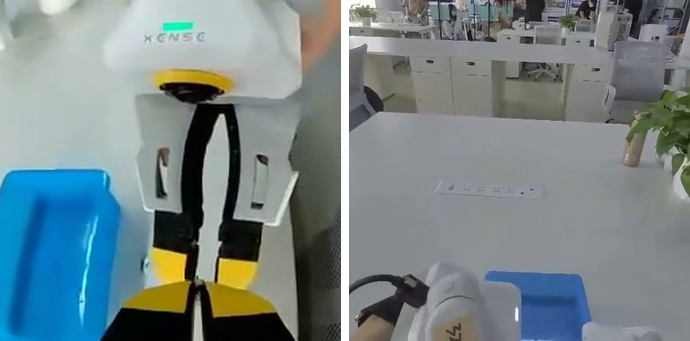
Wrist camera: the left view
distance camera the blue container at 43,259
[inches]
10.1 inches
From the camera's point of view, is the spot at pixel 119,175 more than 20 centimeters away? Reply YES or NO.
YES
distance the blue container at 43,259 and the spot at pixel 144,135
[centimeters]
19.1 centimeters
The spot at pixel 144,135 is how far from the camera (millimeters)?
152 millimeters
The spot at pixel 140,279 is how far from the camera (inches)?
9.4 inches
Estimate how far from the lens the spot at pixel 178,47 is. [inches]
2.9 inches
